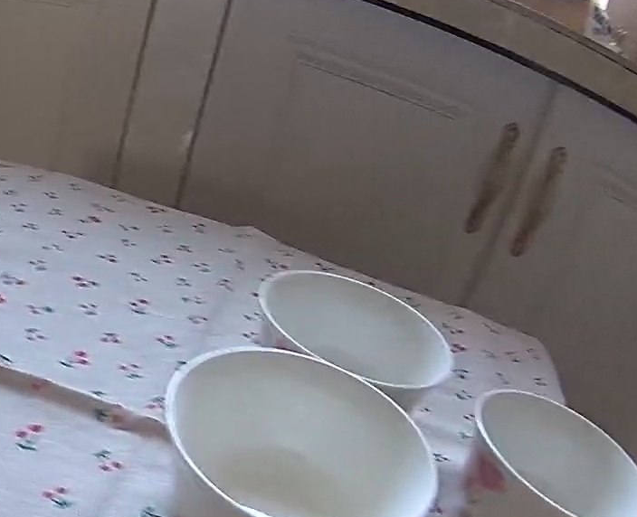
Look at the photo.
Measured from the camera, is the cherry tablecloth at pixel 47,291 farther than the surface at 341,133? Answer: nope
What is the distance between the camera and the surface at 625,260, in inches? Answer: about 30.8 in
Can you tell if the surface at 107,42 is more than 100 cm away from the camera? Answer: nope
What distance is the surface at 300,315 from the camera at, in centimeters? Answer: about 38.7 cm
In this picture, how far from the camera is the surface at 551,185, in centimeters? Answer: about 76.0 cm
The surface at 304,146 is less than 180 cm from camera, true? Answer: yep
